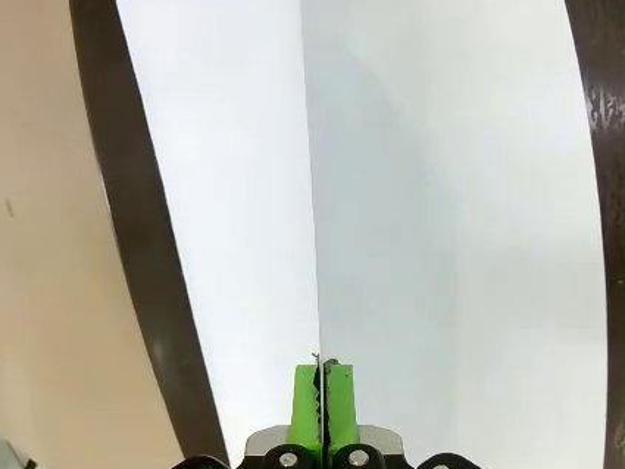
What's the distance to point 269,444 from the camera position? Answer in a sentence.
Along the camera's viewing axis, point 269,444 is 11.1 centimeters out.
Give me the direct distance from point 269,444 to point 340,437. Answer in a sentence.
Point 269,444 and point 340,437 are 1.6 centimeters apart.
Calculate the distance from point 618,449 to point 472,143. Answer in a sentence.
The direct distance between point 618,449 and point 472,143 works out to 13.7 centimeters.
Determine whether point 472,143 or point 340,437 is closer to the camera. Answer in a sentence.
Measured from the camera, the closer of point 472,143 and point 340,437 is point 340,437.
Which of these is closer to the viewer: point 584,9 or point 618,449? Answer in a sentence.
Looking at point 584,9 and point 618,449, what sits nearer the lens is point 584,9.
